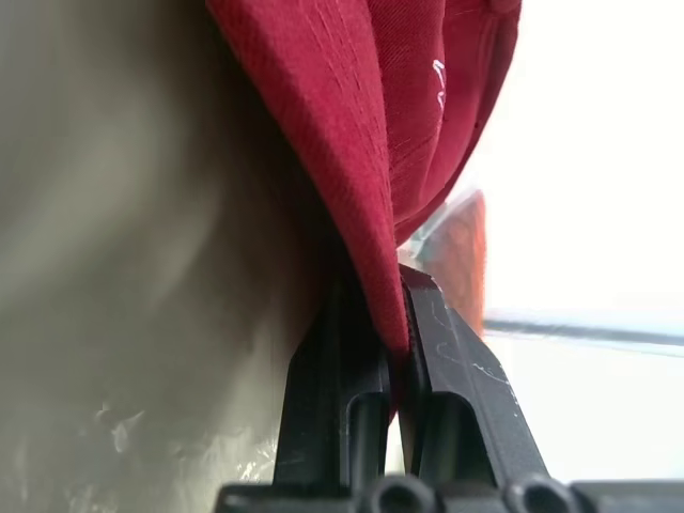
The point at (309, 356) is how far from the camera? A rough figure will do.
3 inches
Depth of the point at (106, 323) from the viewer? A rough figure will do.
3 inches
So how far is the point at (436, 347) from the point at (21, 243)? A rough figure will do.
3 inches
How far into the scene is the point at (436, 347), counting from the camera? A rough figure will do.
3 inches
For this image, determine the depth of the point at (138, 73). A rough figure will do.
3 inches
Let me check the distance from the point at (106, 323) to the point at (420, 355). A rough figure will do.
2 inches
